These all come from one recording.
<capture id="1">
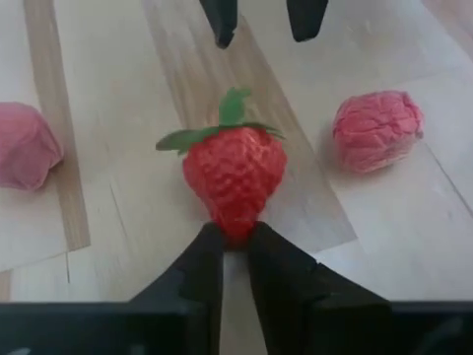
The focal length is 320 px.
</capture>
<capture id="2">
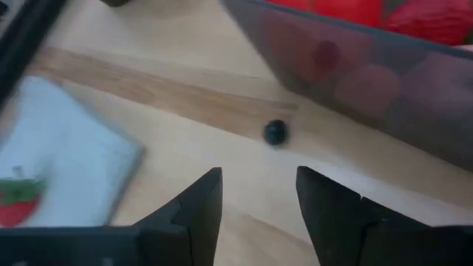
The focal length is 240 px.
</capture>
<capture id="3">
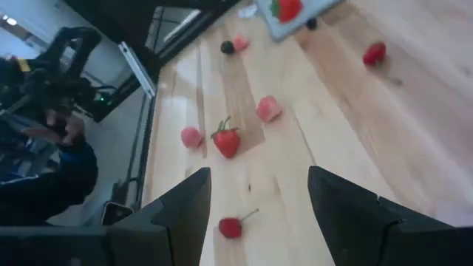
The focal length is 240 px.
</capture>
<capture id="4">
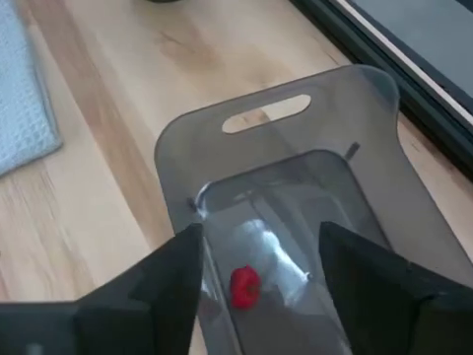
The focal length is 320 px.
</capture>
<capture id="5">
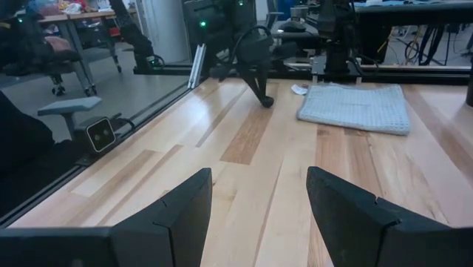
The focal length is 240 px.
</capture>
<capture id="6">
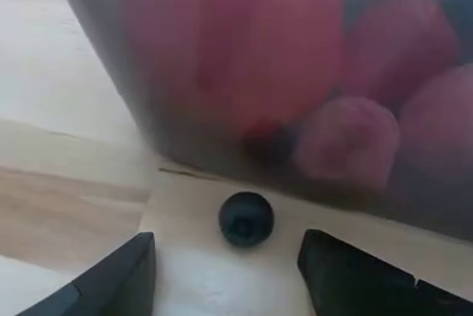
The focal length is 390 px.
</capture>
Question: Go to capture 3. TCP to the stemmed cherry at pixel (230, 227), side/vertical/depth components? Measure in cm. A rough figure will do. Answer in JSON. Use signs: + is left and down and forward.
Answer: {"left_cm": 2, "down_cm": 12, "forward_cm": 10}

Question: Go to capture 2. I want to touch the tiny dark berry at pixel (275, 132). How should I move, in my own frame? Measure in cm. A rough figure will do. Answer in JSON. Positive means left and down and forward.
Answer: {"left_cm": -1, "down_cm": 0, "forward_cm": 5}

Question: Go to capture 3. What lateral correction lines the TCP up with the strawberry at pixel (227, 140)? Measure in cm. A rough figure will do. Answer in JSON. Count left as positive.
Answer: {"left_cm": 2}

